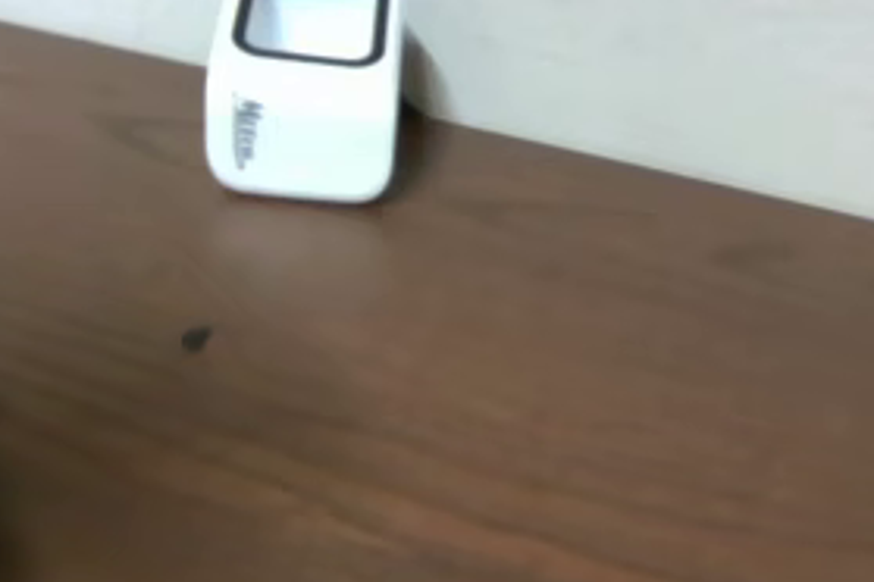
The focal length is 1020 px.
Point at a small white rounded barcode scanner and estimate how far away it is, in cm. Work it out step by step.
Pixel: (308, 82)
Edge pixels: (204, 67), (401, 86)
Span in the image = sqrt((401 - 204)^2 + (86 - 67)^2) = 198 px
Physical span ≈ 8.9 cm
Depth = focal length * physical span / span in the image = 1020 * 8.9 / 198 = 45.8 cm
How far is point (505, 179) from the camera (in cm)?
54.8
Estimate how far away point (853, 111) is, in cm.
55.2
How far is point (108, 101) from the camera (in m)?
0.551
